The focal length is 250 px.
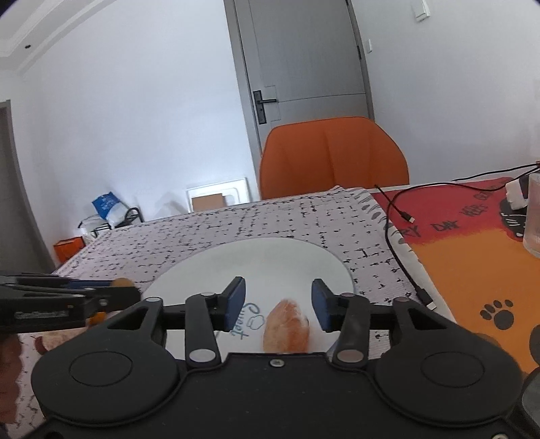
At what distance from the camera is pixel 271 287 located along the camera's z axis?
10.23 inches

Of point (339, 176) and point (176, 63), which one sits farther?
point (176, 63)

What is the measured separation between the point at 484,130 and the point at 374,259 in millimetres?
713

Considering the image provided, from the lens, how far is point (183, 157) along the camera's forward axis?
5.593ft

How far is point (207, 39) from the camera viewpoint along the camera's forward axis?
135.3 centimetres

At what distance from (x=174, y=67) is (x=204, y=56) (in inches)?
9.16

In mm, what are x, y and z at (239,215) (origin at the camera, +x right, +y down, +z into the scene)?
(-74, -14, 486)

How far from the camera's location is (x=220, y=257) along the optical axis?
0.292 meters

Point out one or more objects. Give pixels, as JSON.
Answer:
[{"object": "black cable", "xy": [424, 295]}]

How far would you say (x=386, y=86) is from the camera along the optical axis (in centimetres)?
122.8

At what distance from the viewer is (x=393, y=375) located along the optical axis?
1.79 inches

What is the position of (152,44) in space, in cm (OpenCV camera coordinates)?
(-92.5, -132.2, 133.7)

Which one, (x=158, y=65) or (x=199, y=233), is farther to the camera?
(x=158, y=65)

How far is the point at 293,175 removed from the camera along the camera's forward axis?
741 mm

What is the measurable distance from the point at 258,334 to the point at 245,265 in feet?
0.316

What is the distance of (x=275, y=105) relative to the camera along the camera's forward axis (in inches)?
61.17

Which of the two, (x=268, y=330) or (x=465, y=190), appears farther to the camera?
(x=465, y=190)

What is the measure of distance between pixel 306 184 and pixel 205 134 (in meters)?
1.174
